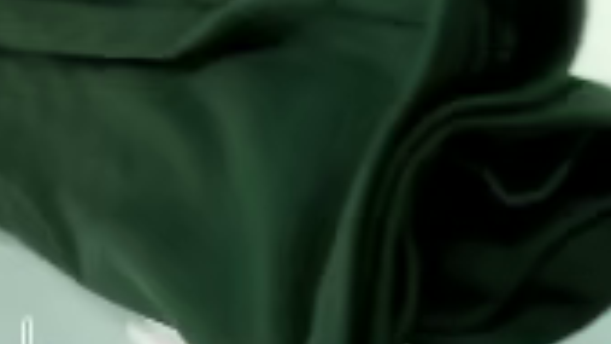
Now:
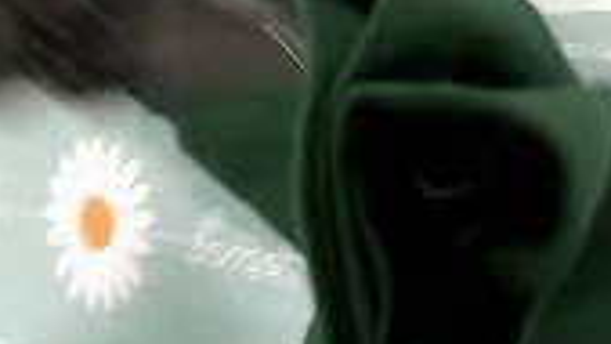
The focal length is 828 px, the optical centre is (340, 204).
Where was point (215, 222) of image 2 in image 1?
out of view
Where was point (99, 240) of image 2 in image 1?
out of view
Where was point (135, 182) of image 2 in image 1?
out of view
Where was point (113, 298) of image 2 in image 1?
out of view
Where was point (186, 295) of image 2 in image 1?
out of view
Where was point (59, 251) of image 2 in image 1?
out of view
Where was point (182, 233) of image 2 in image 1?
out of view
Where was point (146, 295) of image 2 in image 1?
out of view
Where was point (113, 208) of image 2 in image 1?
out of view
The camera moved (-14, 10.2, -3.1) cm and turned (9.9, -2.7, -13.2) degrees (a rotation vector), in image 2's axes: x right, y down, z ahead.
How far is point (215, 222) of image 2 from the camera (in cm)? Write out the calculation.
In image 1: out of view, so can't triangulate
Depth by eye ≈ 52.5 cm
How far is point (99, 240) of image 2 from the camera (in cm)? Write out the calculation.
In image 1: out of view, so can't triangulate
Depth by eye ≈ 59.8 cm
